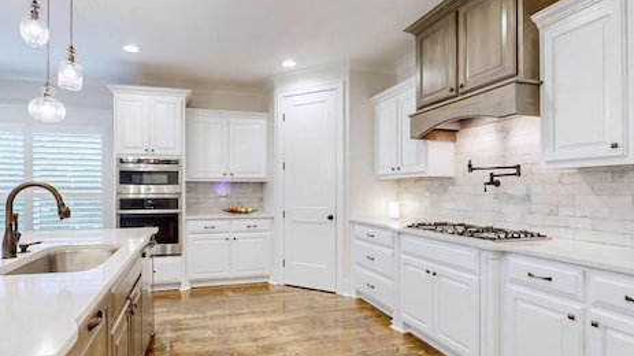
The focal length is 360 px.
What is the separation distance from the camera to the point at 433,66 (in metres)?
3.10

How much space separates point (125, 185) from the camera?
3.95m

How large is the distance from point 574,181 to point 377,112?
2.09 meters

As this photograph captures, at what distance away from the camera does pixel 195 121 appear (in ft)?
15.0

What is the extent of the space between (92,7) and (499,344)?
150 inches

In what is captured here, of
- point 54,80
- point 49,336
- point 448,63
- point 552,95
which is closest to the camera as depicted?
point 49,336

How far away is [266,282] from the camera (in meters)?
4.55

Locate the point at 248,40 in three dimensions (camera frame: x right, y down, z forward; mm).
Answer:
(-699, -1359, 3528)

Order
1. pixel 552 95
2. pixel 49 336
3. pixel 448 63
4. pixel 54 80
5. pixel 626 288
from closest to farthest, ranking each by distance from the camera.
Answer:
pixel 49 336, pixel 626 288, pixel 552 95, pixel 448 63, pixel 54 80

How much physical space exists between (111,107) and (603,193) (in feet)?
16.7

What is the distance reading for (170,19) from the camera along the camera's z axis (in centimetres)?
303

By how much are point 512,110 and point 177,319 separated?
311 centimetres

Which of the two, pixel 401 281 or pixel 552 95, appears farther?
pixel 401 281

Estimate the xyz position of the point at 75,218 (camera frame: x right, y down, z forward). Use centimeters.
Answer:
(-320, 53, 434)

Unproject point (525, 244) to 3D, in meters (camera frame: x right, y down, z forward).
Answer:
(1.21, 0.40, 2.28)

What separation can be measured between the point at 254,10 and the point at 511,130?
2.23 metres

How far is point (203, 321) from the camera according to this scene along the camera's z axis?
3.14 m

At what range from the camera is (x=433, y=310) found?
275 cm

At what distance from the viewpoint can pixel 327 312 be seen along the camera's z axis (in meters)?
3.50

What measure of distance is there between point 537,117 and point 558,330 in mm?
1283

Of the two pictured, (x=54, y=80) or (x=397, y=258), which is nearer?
(x=397, y=258)

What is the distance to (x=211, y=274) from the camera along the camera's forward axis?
428 centimetres

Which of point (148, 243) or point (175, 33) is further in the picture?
point (175, 33)
